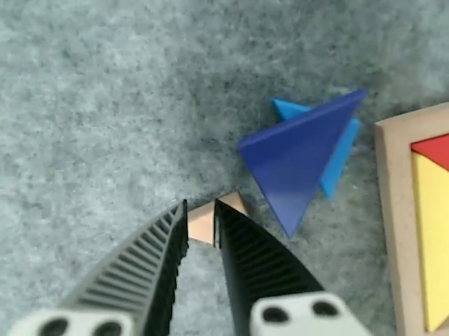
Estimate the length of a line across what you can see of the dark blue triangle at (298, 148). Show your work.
Real span ~ 2.6 cm
Endpoints: (263, 130), (326, 163)
Span in the image = sqrt((326 - 263)**2 + (163 - 130)**2) = 71 px
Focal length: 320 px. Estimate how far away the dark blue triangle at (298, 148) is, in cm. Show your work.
Depth = focal length * real span / span in the image = 320 * 2.6 / 71 = 11.7 cm
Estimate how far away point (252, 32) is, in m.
0.12
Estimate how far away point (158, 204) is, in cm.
13.9
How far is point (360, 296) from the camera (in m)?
0.16
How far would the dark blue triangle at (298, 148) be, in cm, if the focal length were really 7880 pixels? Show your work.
Depth = focal length * real span / span in the image = 7880 * 2.6 / 71 = 288.6 cm
